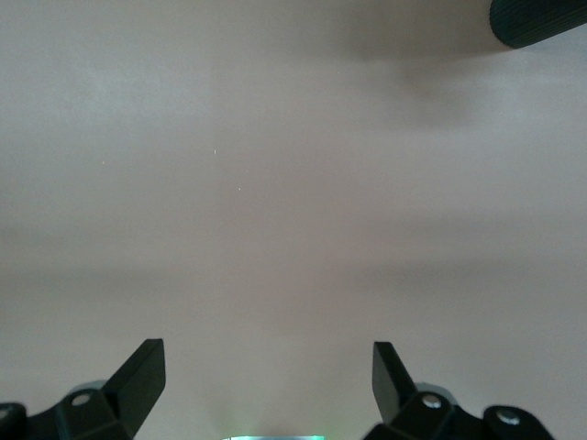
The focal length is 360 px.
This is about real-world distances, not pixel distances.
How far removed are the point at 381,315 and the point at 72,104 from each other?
58.9cm

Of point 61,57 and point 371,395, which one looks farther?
point 371,395

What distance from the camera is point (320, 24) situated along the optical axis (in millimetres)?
502

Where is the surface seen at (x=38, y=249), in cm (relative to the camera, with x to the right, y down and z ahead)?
(-41.7, 4.6, 57.1)

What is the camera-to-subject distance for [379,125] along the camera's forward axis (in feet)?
1.756

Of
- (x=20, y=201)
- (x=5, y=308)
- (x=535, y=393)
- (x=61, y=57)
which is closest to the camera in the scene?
(x=61, y=57)

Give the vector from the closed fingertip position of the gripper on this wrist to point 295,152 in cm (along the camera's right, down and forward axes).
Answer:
(1.1, -16.5, 37.9)

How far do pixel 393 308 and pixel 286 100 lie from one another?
0.381m

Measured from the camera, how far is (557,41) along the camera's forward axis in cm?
51.2

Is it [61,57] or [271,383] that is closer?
[61,57]

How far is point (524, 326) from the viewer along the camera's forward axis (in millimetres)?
613

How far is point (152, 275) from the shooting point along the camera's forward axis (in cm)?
58.4

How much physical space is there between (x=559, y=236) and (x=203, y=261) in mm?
585

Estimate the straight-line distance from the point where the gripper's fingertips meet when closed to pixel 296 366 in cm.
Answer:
50.3

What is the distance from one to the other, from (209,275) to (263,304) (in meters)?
0.103

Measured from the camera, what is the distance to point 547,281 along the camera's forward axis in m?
0.595

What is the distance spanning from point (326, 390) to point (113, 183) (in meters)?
0.505

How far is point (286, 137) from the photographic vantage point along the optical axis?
0.537 meters

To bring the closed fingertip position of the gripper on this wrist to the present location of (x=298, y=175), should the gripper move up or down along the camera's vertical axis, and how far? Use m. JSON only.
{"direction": "up", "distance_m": 0.131}

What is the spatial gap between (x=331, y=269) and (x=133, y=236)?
325 mm

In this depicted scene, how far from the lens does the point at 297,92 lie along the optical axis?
0.523 meters

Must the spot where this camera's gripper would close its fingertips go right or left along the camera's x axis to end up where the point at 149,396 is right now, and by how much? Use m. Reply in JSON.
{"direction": "left", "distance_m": 0.045}

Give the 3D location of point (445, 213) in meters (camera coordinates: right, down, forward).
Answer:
(0.240, -0.013, 0.567)

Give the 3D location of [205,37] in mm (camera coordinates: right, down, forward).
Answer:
(-128, -264, 503)

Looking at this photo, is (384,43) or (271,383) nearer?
(384,43)

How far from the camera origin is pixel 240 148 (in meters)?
0.540

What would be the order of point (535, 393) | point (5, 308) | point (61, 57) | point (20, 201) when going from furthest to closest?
1. point (535, 393)
2. point (5, 308)
3. point (20, 201)
4. point (61, 57)
